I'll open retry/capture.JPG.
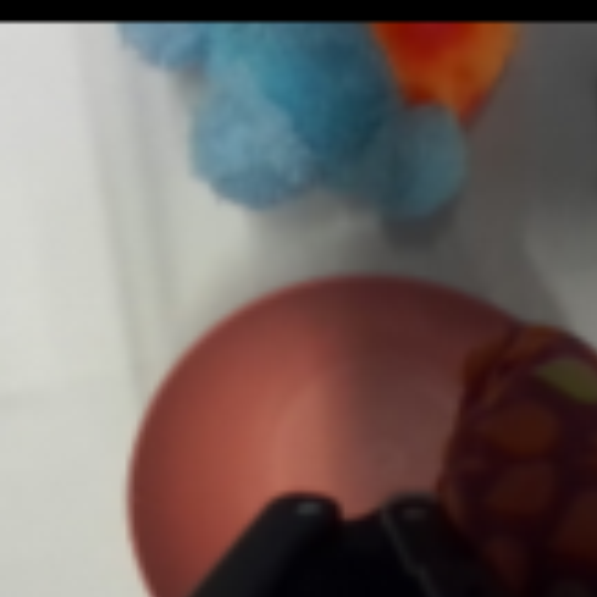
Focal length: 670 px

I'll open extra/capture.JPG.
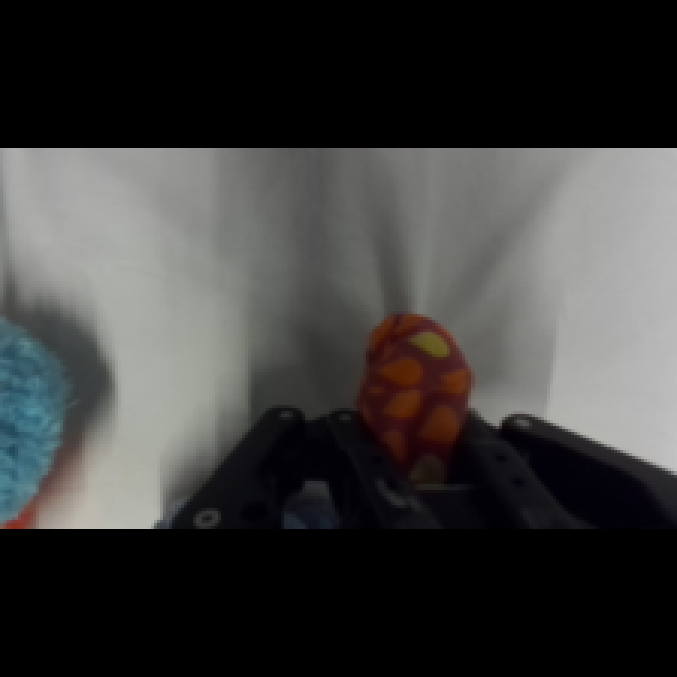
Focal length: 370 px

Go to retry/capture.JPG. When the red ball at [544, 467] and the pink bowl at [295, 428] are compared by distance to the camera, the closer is the red ball.
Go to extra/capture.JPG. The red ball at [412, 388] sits 11 cm from the camera.
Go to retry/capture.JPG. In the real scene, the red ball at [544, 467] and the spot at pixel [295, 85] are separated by 15 cm, point to point.
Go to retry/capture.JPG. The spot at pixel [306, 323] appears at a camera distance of 25 cm.
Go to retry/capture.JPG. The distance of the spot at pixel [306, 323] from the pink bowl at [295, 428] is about 6 cm.
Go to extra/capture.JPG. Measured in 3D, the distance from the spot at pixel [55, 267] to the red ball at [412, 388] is 15 cm.
